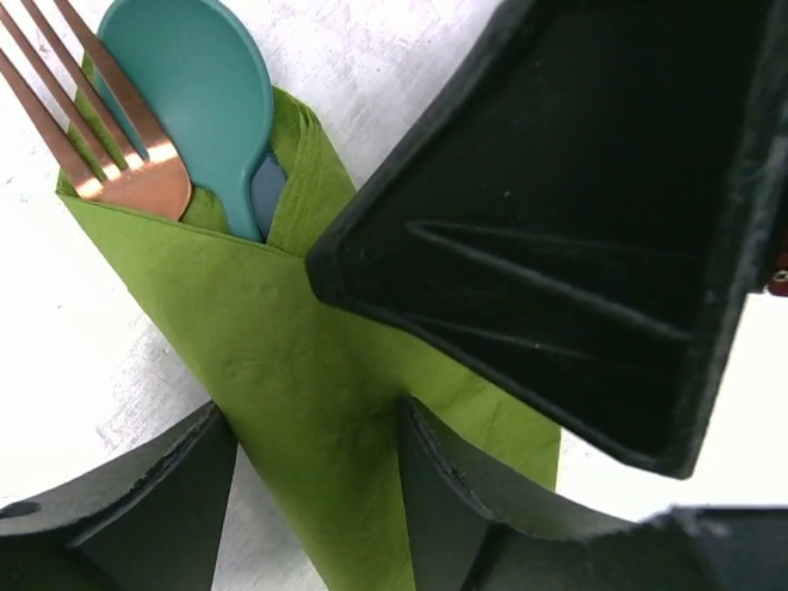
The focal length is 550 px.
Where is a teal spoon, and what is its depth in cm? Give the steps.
Location: (194, 83)
Opposite edges: (168, 133), (265, 68)
Span in the image = sqrt((265 - 168)**2 + (133 - 68)**2) = 117 px
Real span ~ 2.8 cm
Distance from the camera = focal length * real span / span in the image = 550 * 2.8 / 117 = 13.2 cm
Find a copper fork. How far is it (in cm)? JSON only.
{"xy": [149, 184], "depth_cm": 13.1}
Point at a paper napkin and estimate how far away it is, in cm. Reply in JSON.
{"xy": [297, 379], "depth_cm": 13.5}
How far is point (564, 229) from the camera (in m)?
0.075
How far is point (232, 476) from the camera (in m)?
0.143
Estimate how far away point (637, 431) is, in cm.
7.8
